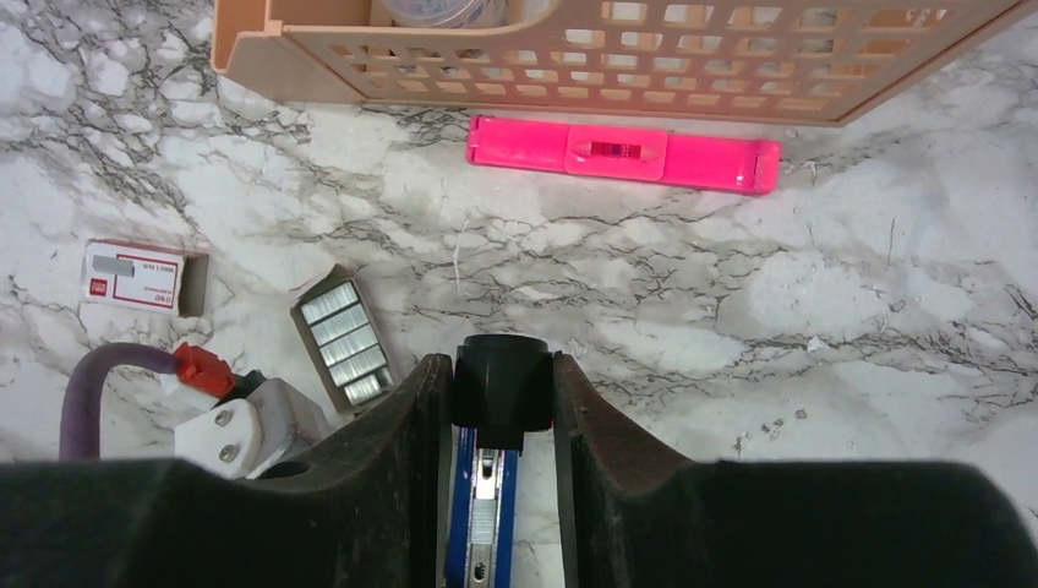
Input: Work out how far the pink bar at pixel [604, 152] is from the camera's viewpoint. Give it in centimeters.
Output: 27.0 cm
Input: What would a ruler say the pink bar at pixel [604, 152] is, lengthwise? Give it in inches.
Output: 6.2 in
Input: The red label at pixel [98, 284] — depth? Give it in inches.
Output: 12.3 in
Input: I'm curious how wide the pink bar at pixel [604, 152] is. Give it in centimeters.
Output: 2.4 cm
